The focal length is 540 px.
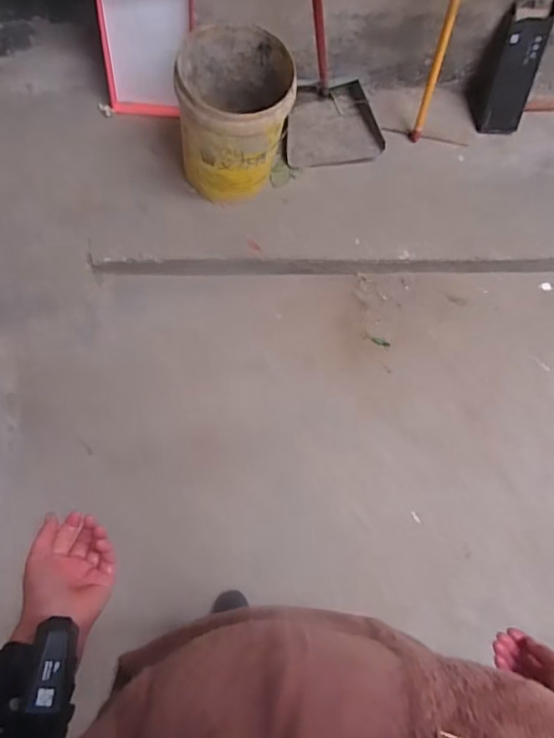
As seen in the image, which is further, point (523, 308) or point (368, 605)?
point (523, 308)

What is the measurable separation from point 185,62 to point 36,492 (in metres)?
1.186

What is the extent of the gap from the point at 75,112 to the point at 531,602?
194.0cm

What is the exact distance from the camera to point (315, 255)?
1.708 metres

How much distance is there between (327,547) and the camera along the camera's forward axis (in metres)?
1.470

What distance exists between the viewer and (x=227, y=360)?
1615mm

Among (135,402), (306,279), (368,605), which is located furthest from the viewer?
(306,279)

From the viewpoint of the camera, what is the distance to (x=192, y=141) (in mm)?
1464

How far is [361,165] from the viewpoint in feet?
5.670

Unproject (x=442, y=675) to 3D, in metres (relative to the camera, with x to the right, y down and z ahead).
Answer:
(0.087, 0.163, 0.278)

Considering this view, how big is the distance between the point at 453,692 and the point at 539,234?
5.982 feet

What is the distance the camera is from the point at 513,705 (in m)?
0.261

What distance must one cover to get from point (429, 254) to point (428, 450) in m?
0.620

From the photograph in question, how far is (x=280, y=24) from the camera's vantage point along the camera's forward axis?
4.996 ft

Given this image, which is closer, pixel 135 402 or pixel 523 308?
pixel 135 402

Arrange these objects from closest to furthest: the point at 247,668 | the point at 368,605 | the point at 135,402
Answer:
the point at 247,668, the point at 368,605, the point at 135,402

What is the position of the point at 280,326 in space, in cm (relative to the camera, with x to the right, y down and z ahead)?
(0.7, -12.5, 166.8)

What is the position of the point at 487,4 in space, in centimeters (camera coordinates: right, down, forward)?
(57.7, -100.3, 158.7)

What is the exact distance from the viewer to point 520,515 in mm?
1571

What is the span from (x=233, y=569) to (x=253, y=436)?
0.377 m

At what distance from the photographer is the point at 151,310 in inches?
62.89

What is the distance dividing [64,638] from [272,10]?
5.248ft

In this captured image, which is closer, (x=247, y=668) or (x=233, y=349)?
(x=247, y=668)
